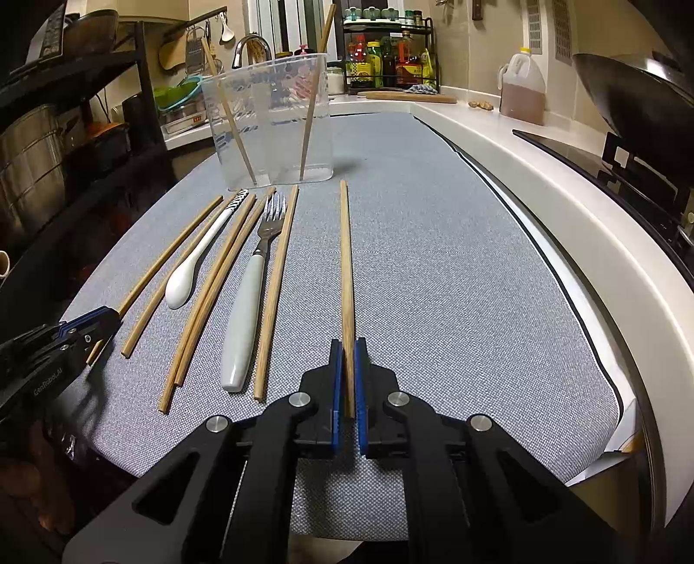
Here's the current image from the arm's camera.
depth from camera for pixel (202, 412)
10.8 centimetres
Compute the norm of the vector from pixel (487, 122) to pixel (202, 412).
56.1 centimetres
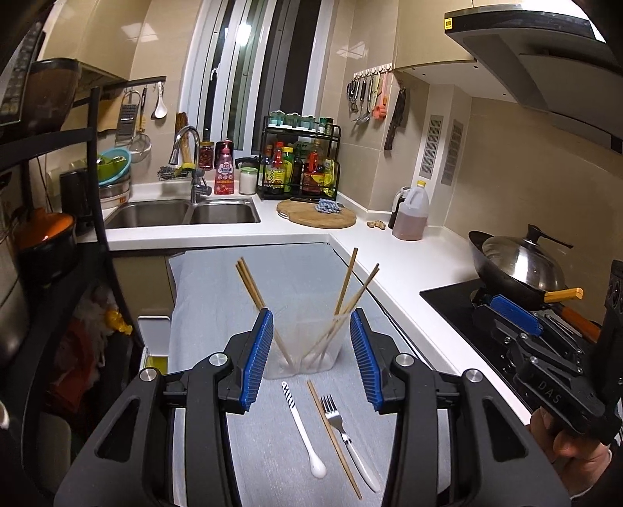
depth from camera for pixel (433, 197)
93.5 centimetres
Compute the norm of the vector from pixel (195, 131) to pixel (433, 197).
108.2 centimetres
